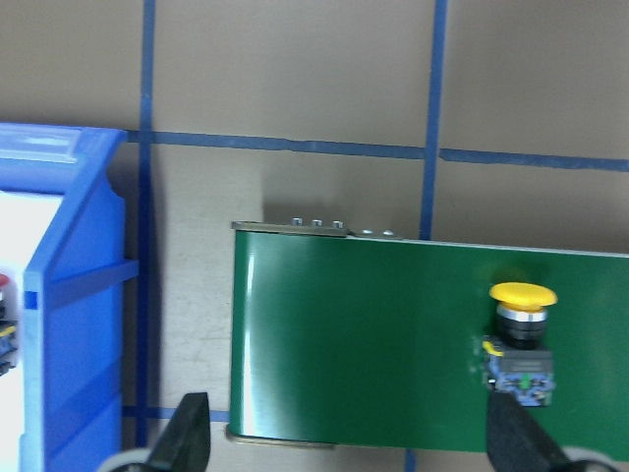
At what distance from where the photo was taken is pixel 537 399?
1.007 feet

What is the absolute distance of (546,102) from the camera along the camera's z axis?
0.377 metres

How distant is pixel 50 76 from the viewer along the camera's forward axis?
1.246 feet

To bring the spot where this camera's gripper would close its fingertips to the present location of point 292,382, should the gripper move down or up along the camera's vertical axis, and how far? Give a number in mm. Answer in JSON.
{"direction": "down", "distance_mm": 46}

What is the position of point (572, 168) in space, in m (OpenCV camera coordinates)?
(0.214, -0.058, 0.381)

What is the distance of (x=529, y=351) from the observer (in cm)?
30.3

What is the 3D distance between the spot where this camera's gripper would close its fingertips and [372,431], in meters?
0.190

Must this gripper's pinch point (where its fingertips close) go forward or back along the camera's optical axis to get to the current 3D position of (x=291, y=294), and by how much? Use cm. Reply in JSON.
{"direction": "forward", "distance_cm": 16.2}

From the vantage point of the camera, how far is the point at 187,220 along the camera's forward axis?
38.8cm

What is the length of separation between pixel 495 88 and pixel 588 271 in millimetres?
163

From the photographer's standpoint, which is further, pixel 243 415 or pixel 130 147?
pixel 130 147

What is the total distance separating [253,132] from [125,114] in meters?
0.108

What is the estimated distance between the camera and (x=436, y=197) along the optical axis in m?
0.384

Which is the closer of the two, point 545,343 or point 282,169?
point 545,343

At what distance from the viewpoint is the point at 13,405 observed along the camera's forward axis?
37.8 centimetres

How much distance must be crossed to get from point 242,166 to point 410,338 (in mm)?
194

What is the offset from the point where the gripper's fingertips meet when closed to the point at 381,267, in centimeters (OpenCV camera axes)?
(3.3, -3.6, 16.0)

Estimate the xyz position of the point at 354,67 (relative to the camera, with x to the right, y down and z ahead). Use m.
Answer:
(0.031, -0.141, 0.376)

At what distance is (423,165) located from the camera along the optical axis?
1.254ft

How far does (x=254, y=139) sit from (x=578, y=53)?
0.276m

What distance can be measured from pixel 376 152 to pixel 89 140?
220 millimetres

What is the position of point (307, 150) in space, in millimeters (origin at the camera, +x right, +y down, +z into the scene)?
(-8, -73, 382)

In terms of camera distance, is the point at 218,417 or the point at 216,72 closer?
the point at 216,72

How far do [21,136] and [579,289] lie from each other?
41.6cm

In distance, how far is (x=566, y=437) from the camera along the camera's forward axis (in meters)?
0.329
